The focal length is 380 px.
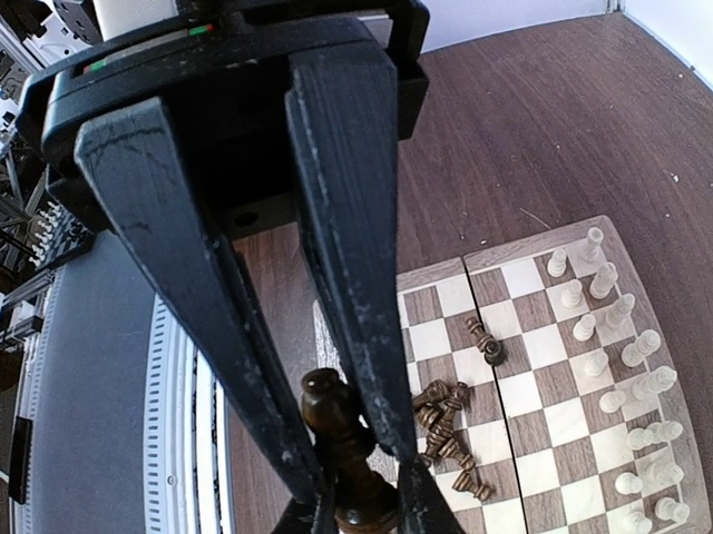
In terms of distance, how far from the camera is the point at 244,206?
0.331ft

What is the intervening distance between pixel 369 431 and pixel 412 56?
0.299 feet

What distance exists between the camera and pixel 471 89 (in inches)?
18.08

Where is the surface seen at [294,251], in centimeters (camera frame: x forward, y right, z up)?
(42.3, -7.6, 1.4)

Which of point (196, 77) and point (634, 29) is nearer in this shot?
point (196, 77)

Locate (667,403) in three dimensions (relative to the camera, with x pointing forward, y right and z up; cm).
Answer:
(20.6, 22.9, -10.4)

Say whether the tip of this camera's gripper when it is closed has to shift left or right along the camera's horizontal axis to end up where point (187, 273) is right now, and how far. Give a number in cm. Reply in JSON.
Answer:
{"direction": "left", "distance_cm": 2.9}

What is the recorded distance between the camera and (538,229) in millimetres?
336

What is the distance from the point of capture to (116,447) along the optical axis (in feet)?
1.224

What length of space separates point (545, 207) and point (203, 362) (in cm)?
40.1

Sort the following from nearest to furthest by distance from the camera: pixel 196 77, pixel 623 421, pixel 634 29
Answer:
1. pixel 196 77
2. pixel 623 421
3. pixel 634 29

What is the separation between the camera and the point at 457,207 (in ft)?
1.245

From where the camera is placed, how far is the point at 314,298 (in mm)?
383

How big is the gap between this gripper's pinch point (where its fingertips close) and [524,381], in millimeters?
206

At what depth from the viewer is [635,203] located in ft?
1.018

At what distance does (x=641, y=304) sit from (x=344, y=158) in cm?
29.9

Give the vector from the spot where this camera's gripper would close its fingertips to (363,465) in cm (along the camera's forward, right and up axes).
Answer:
(-1.7, -0.1, 1.0)

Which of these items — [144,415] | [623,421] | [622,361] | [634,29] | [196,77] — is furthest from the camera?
[634,29]

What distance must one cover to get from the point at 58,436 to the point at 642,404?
0.732 m

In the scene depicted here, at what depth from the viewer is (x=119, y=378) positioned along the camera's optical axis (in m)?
0.422

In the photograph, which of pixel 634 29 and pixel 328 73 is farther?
pixel 634 29

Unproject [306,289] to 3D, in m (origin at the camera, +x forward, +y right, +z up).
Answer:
(0.391, -0.058, -0.027)

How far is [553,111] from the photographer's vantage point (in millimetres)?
398

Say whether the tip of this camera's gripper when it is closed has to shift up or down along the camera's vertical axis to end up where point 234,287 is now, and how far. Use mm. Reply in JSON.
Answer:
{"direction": "up", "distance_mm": 51}

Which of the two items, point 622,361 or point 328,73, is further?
point 622,361

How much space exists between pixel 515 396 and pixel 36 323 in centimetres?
81.8

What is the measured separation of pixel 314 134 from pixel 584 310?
0.281 meters
